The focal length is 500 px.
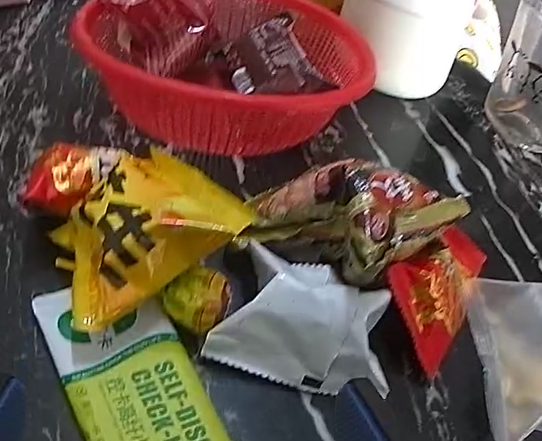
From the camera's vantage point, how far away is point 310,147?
12.06 inches

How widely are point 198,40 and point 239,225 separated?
0.167 metres

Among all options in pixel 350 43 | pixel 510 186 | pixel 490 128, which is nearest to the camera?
pixel 350 43

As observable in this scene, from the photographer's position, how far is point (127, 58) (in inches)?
11.43

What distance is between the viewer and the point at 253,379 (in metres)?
0.191

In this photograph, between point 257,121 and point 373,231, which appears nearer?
point 373,231

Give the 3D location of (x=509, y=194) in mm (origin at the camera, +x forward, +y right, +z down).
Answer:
(327, 172, -20)

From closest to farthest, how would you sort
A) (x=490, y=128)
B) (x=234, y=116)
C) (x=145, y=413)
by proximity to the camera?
(x=145, y=413), (x=234, y=116), (x=490, y=128)

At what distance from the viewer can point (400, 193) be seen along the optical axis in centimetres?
20.2

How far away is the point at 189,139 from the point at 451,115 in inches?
9.32

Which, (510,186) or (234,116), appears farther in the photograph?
(510,186)

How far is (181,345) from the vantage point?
186 mm

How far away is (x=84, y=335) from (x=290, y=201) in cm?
10.0

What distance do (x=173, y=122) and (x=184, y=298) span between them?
9.6 cm

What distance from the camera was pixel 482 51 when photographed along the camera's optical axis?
442mm

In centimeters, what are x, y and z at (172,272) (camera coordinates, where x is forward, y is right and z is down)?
(17.7, -3.6, 1.9)

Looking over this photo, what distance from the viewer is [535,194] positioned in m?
0.337

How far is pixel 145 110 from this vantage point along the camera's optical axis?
23.9 cm

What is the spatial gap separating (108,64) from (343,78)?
14.8 cm

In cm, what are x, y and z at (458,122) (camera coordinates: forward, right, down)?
(37.8, 15.4, -7.9)

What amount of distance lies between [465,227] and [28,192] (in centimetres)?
24.2

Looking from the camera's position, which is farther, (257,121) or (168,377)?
(257,121)

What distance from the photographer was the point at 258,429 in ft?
0.582
